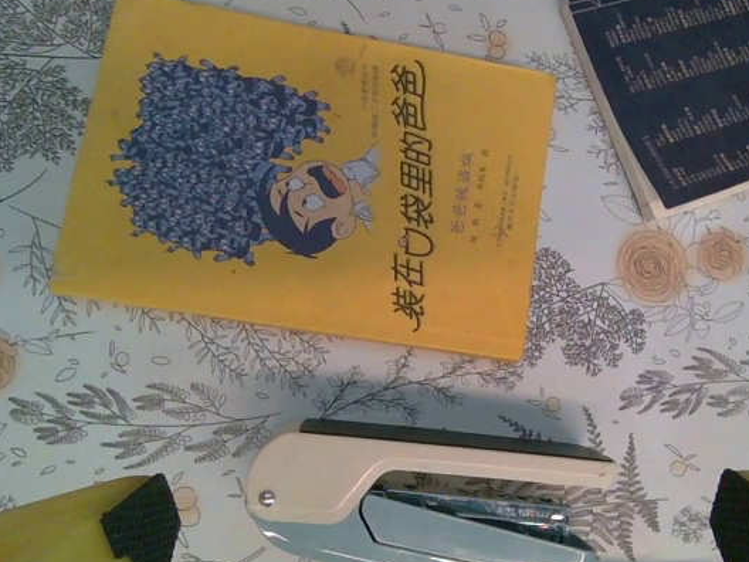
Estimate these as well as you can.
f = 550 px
[request] Does the dark book at (732, 70) lie more than 70 centimetres away from the gripper's fingertips in a direct line? (yes/no)
[reply] no
[request] Versus the yellow book at (281, 175), is the dark book at (732, 70) further right or further left in the image?
[reply] right
[request] What horizontal direction, left or right, takes the dark book at (732, 70) to the cream stapler in this picture?
[reply] left
